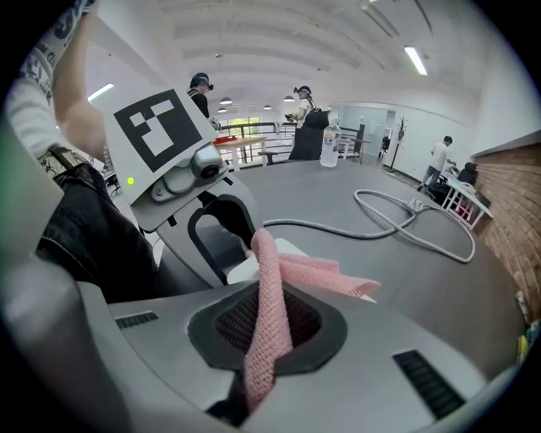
how far away is the spot at pixel (230, 107) from the camera in this shot
A. 419.9 cm B. 284.1 cm
A

Which is closer: the spot at pixel (315, 143), the spot at pixel (346, 267)?
A. the spot at pixel (315, 143) B. the spot at pixel (346, 267)
B

I want to know how far the spot at pixel (318, 102) is from the camera.
A. 148.6 cm B. 249.3 cm C. 418.1 cm D. 701.5 cm
C

From this vantage point, how far off is the spot at pixel (302, 302)?
A. 6.7 cm B. 3.2 cm
A

From this vantage point, how far off is the spot at pixel (336, 151)?
A. 47.1 cm B. 30.0 cm
A

